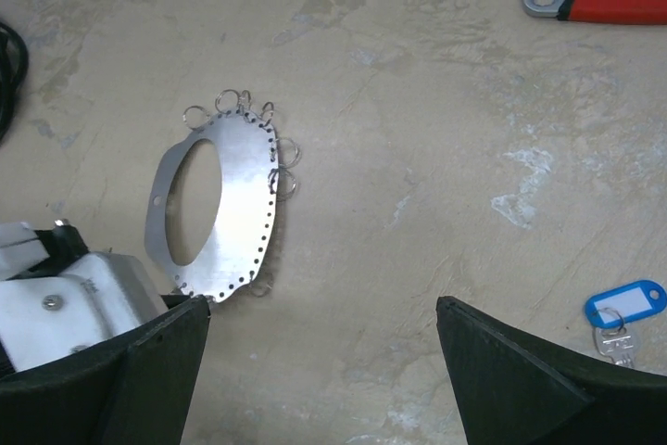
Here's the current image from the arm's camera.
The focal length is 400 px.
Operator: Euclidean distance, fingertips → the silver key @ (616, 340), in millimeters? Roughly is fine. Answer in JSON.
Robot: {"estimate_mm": 222}
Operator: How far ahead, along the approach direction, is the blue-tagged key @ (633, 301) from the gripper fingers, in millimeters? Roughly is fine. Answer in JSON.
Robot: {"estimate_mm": 70}
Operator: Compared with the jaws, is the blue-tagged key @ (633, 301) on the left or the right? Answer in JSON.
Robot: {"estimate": "right"}
